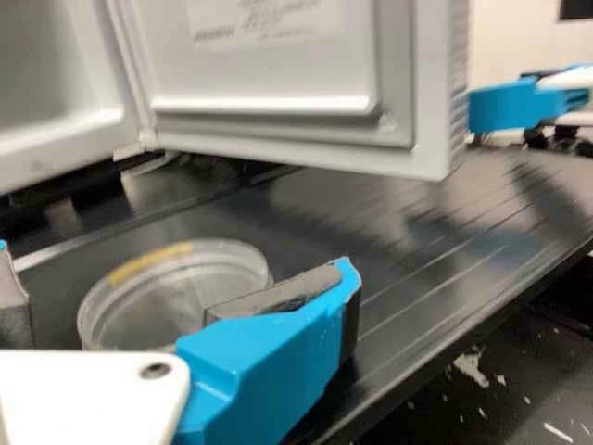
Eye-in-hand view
Which is farther away in this picture, point column 104, row 130 or point column 337, row 66?
=> Point column 104, row 130.
In this picture, how far from the camera is point column 36, row 204?
=> 35.9 cm.
Camera-to-point column 404, row 57 range?
=> 21.4 cm.
Tell me how far into the scene point column 108, row 139 sits, measured from the camera.
=> 41.9 cm.
What is the Euclidean distance between point column 404, row 57 and point column 104, row 130?
=> 31.5 cm.
Find the distance between point column 482, row 288 and the camera.
=> 20.5 cm.
